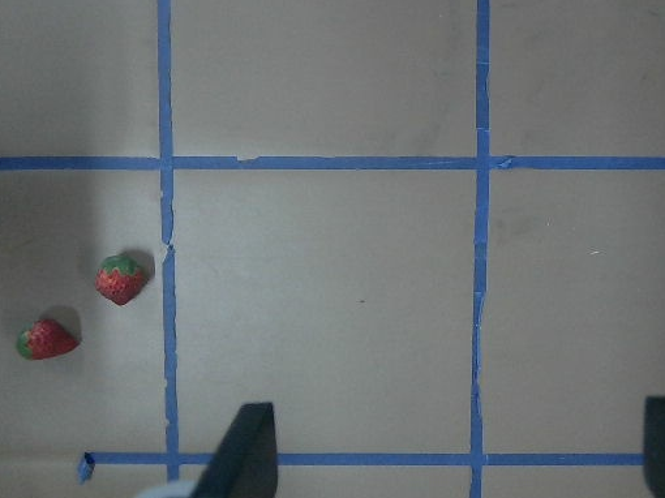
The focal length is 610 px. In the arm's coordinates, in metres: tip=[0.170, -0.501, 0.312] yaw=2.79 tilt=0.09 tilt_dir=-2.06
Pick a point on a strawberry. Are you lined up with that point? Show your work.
Strawberry: at (44, 340)
Going straight down, the gripper lands at: (425, 266)
Error right in the image ≈ -0.283 m
Error up in the image ≈ -0.046 m
Image right, in the arm's axes = (cos(yaw), sin(yaw)) = (cos(2.79), sin(2.79)) = (-0.939, 0.344)
Image up, in the arm's axes = (-sin(yaw), cos(yaw)) = (-0.344, -0.939)
Move = error right × image right + error up × image up = -0.283 × (-0.939, 0.344) + (-0.046) × (-0.344, -0.939) = (0.282, -0.054) m
Target = tip + move = (0.170, -0.501) + (0.282, -0.054) = (0.452, -0.555) m
Length of the move = √(0.282² + (-0.054)²) = 0.287 m
Lined up (within 0.02 m)? 0.287 ≥ 0.02, so no
